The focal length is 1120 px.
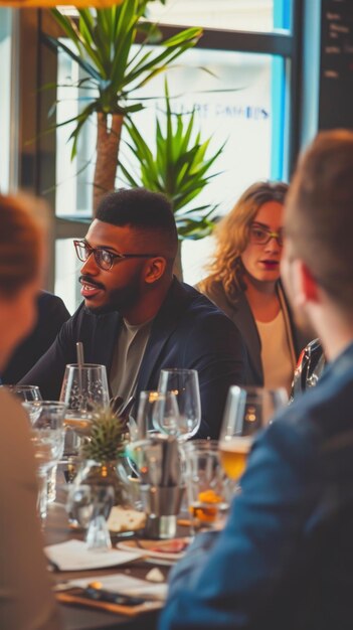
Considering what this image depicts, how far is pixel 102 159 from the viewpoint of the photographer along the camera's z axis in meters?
4.96

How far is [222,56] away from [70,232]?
131 centimetres

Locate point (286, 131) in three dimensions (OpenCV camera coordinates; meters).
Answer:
(0.61, -1.02, 6.26)

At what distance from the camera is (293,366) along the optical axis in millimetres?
4562

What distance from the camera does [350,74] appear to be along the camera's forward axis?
609 centimetres

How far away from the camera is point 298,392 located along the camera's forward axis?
11.0 ft

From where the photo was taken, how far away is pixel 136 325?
351 centimetres

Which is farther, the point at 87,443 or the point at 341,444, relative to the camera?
the point at 87,443

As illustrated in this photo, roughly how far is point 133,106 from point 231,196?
4.32ft

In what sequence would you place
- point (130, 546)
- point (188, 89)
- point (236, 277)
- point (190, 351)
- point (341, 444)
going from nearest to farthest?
1. point (341, 444)
2. point (130, 546)
3. point (190, 351)
4. point (236, 277)
5. point (188, 89)

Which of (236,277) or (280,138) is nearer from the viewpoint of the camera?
(236,277)

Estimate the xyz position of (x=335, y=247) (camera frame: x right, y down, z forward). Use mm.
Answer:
(216, -92, 1523)

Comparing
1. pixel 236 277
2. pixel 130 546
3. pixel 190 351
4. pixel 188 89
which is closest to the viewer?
pixel 130 546

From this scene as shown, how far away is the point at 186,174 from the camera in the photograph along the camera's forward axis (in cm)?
525

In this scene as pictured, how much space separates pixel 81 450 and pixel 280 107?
14.0 feet

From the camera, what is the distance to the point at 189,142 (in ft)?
18.8

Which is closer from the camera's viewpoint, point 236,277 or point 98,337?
point 98,337

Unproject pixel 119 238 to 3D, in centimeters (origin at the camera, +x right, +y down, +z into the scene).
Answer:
(-18, -24, 348)

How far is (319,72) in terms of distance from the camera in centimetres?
605

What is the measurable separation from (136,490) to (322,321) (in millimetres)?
833

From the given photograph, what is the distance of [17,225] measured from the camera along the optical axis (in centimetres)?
157

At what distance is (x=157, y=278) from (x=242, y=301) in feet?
3.62

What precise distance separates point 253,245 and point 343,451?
3.25m
